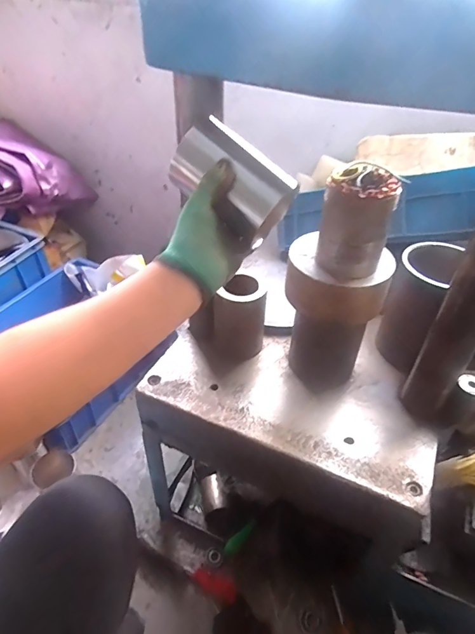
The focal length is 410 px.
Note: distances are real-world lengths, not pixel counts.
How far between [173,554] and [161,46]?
0.902 m

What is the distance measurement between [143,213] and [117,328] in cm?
116.7

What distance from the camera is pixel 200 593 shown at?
82.2 cm

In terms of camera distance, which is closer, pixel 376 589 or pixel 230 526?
pixel 376 589

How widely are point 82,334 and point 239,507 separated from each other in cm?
64.7

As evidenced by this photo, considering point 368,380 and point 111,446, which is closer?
point 368,380

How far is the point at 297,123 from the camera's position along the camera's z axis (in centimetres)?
96.6

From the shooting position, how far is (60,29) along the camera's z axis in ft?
3.666

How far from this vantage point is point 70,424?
102.1cm

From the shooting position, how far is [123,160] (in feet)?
4.378

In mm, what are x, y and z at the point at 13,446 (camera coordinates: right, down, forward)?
(-209, 121, 386)

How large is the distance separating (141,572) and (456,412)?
700 mm

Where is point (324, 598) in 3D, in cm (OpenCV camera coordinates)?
(16.8, 54.3, 79.9)

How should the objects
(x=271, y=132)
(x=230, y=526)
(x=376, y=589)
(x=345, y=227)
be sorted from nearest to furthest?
(x=345, y=227), (x=376, y=589), (x=230, y=526), (x=271, y=132)

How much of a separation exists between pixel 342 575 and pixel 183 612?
318 millimetres

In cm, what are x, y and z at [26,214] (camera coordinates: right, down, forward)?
(-62.5, -30.3, 122.6)

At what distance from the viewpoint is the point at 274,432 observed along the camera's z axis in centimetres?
61.8

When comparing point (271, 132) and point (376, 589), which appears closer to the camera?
point (376, 589)

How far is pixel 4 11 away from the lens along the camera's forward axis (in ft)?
3.782

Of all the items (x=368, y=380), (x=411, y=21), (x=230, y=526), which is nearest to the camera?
(x=411, y=21)

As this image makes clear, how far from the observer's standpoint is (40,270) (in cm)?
113.8

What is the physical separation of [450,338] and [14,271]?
1.011 m

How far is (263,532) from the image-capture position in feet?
2.866
